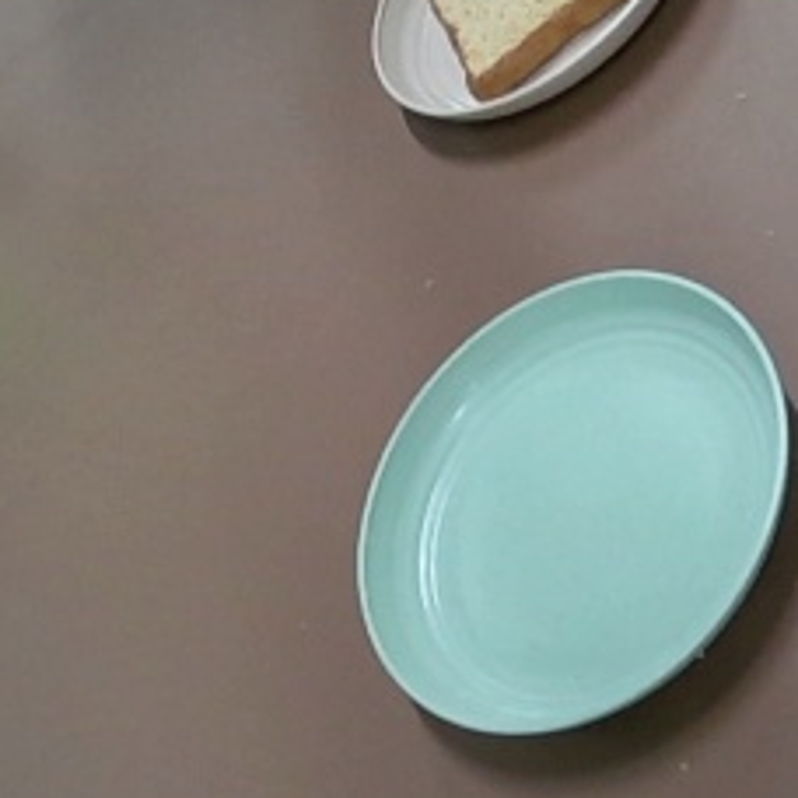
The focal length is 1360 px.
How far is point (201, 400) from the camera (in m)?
0.736
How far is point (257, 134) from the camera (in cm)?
82.0
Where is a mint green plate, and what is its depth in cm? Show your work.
Position in the image: (575, 491)
Edge pixels: (398, 681), (752, 327)
Size in pixels = sqrt((752 - 398)^2 + (681 - 327)^2) = 501 px
Physical size ≈ 19.7 cm
Distance = focal length * physical size / size in pixels = 1360 * 19.7 / 501 = 53.5 cm
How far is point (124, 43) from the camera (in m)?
0.972
